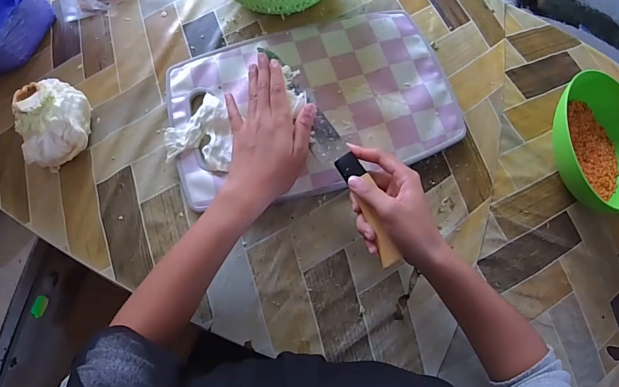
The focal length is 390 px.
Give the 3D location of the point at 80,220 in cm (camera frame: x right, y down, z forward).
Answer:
(-28.1, 4.1, 43.0)

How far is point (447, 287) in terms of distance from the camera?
361 millimetres

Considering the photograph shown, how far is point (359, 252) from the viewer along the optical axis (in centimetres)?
44.3

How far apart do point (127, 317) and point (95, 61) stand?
0.381 metres

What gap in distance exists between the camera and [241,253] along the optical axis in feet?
1.430

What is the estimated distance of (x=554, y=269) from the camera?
45.1 centimetres

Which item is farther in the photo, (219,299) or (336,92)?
(336,92)

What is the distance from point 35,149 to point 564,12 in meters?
2.794

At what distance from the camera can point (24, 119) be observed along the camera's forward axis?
0.362 m

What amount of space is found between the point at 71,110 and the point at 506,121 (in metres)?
0.579

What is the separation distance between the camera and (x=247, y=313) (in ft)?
1.381

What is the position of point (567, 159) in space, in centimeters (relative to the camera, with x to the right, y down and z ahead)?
(32.8, -2.7, 41.3)

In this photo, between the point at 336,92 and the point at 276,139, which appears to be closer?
the point at 276,139

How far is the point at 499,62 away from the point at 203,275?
1.647 feet

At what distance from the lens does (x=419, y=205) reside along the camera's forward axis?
363 millimetres

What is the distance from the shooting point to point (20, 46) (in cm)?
44.6

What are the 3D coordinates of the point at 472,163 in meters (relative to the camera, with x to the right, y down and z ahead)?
(0.214, -0.032, 0.481)

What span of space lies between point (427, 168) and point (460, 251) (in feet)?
0.360

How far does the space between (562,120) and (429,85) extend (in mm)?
188

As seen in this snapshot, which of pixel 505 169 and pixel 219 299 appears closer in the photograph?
pixel 219 299

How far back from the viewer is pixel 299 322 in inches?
16.55
